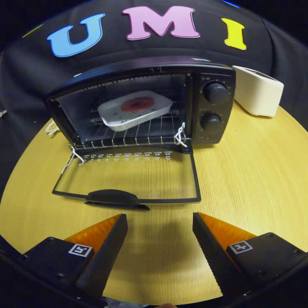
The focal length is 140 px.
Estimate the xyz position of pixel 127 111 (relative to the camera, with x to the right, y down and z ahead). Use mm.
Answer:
(-58, -105, 286)

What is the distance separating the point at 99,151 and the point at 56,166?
14.8 cm

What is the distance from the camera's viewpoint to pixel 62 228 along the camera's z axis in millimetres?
202

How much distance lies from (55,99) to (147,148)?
236 mm

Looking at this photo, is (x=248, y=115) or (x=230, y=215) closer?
(x=230, y=215)

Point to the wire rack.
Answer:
(135,134)

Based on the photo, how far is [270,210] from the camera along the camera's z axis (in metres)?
0.168

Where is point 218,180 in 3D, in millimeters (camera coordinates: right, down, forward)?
(119, 55, 236)

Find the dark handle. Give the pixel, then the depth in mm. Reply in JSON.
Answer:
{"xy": [113, 197], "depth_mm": 201}

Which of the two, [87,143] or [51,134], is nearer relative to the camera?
[87,143]

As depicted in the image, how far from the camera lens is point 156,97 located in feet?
1.017

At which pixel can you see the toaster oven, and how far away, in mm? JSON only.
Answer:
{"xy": [143, 107], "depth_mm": 288}

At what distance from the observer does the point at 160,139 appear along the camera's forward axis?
0.848 feet

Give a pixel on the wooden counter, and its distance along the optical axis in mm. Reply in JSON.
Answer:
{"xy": [267, 179], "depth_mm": 211}

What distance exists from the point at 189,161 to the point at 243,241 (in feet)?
0.716

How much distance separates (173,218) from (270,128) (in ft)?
1.338

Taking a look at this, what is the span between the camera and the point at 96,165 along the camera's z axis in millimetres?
302

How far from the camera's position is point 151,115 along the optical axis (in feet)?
0.894

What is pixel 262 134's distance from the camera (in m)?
0.300

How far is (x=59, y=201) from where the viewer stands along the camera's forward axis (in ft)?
0.811

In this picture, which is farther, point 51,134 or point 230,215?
point 51,134

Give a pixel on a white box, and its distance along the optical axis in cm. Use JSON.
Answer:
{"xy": [258, 90], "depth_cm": 28.6}
